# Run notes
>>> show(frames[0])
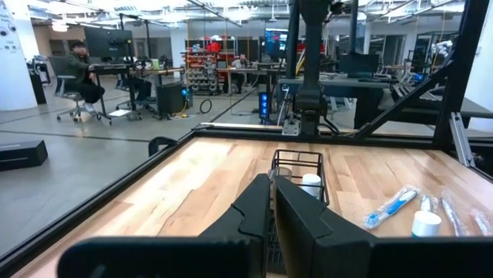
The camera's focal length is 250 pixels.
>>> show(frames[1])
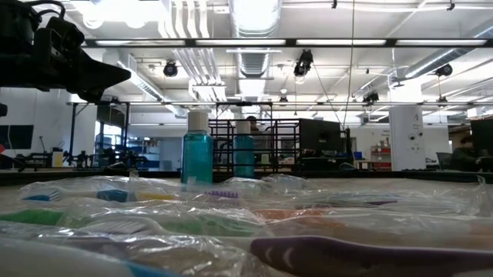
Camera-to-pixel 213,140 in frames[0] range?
The camera is 0.689 meters from pixel 213,140 in frames[0].

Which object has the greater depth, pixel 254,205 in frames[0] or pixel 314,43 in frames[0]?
Pixel 314,43 in frames[0] lies farther out.

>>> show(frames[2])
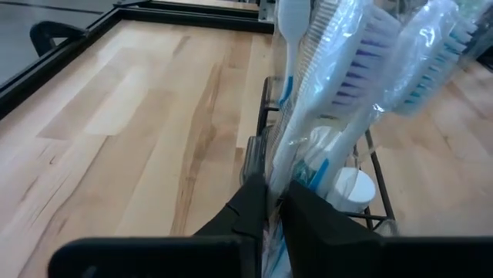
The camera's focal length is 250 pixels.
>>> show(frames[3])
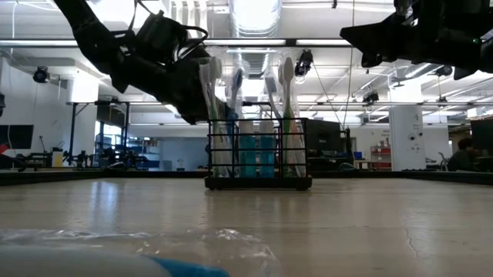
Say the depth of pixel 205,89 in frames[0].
Pixel 205,89 in frames[0] sits about 4.102 meters away.

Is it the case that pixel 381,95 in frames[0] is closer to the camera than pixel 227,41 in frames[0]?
yes

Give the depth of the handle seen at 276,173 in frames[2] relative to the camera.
Somewhere near 0.092 meters.

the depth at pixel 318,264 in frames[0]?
It's roughly 0.059 meters from the lens.

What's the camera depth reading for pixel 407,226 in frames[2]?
Its depth is about 0.232 meters.

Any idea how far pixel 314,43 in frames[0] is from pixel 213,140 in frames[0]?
Roughly 0.361 meters.

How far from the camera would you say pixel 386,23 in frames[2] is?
It's about 0.072 meters away.

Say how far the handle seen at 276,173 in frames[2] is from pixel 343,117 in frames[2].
I'd say 0.031 meters.

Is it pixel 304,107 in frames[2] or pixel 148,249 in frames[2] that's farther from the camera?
I think pixel 304,107 in frames[2].

